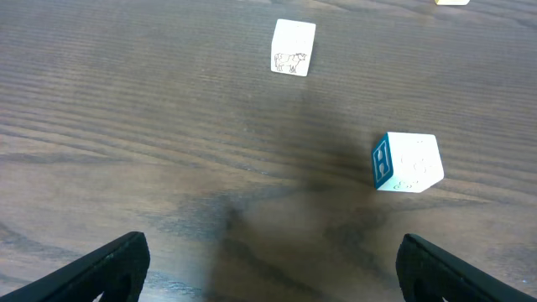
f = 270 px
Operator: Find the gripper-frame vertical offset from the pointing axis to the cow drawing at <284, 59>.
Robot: up: 0.043 m
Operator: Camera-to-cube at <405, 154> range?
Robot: approx. 0.165 m
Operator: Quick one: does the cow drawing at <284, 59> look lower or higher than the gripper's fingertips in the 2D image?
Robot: higher
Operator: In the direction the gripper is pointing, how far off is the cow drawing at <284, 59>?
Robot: approx. 0.153 m
